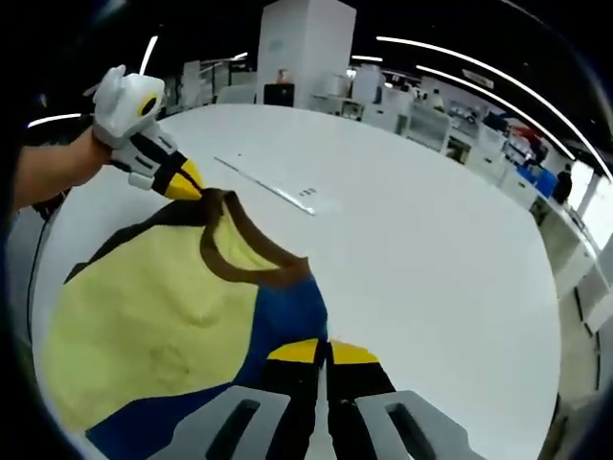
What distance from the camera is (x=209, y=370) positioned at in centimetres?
10.6

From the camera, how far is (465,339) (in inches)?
5.34

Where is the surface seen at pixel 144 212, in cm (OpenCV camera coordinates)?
(-26.0, -5.0, 22.2)

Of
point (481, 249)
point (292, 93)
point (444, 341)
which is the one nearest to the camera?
point (444, 341)

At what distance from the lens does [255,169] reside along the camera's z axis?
0.32 m

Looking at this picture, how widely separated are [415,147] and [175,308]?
71.2 centimetres

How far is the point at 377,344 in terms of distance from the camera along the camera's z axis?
0.448 ft

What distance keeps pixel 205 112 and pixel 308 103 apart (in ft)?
5.69

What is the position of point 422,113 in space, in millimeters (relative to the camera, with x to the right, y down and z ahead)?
(988, -1224, 1406)

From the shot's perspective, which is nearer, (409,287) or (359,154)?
(409,287)

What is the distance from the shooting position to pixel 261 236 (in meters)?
0.20

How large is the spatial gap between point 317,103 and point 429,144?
1573 millimetres

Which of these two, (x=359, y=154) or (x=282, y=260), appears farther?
(x=359, y=154)

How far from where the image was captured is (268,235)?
0.21 metres

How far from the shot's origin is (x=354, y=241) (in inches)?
8.36

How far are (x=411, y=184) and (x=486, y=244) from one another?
17.3 cm

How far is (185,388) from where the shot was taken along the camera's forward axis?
0.298ft

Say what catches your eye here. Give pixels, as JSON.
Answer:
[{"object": "bare forearm", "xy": [48, 172]}]
